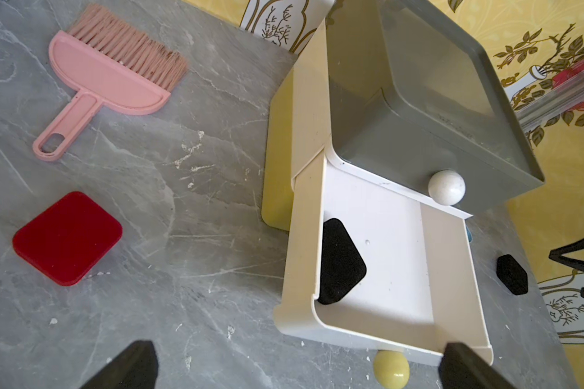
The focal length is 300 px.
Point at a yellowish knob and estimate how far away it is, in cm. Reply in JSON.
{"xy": [391, 366], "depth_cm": 24.4}
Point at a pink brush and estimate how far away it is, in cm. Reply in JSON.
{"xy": [124, 71], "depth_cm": 34.3}
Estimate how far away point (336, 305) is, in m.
0.277
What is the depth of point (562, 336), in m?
0.655
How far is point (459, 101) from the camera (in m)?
0.282
